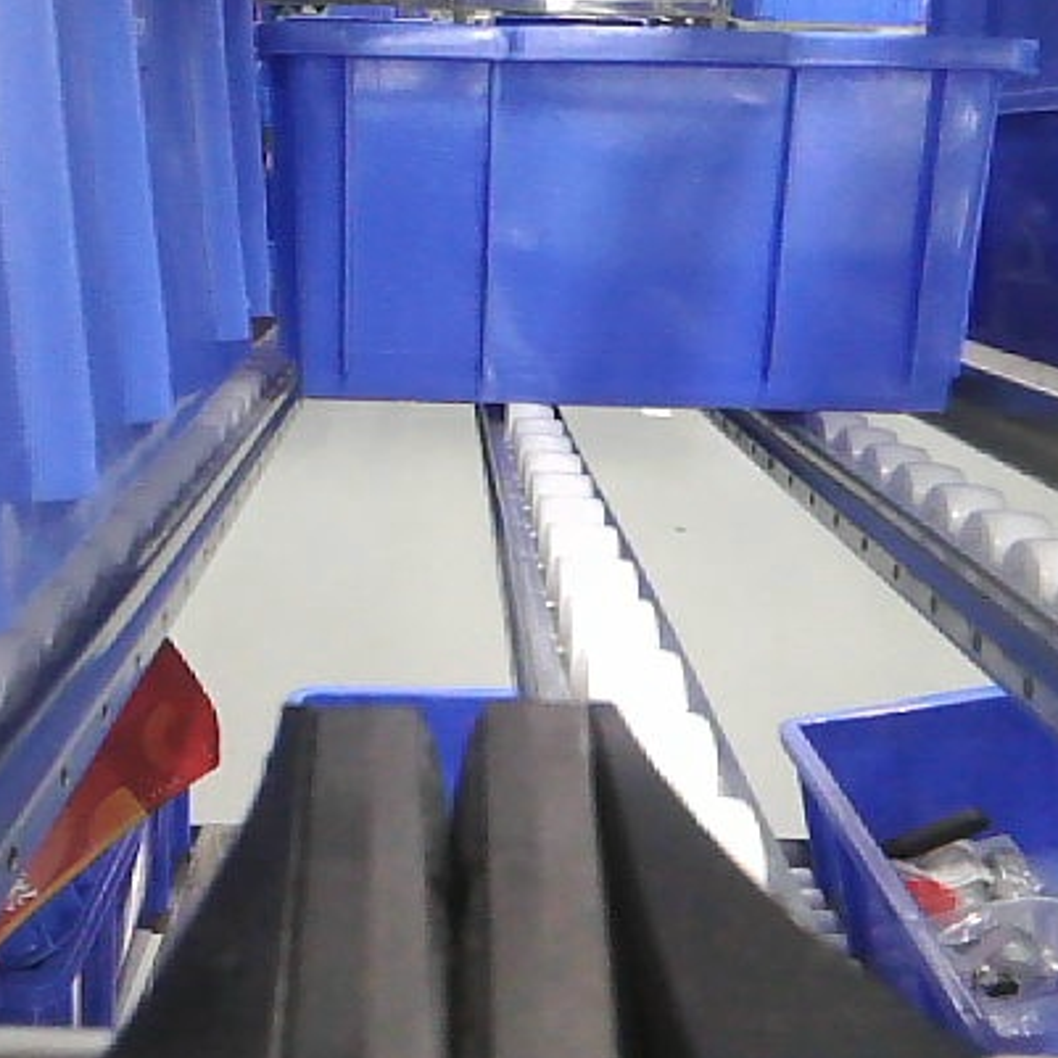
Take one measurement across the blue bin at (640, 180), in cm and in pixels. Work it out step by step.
Actual span ≈ 17.0 cm
Edges: (635, 402), (645, 30)
Span in pixels = sqrt((645 - 635)^2 + (402 - 30)^2) = 372 px
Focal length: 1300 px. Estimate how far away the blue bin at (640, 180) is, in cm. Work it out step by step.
Distance from the camera = focal length * actual span / span in pixels = 1300 * 17.0 / 372 = 59.4 cm
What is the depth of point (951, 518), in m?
0.505
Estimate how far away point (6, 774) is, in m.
0.299
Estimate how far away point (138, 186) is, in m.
0.338
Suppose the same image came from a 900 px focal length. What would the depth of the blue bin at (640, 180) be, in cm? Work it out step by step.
Distance from the camera = focal length * actual span / span in pixels = 900 * 17.0 / 372 = 41.1 cm
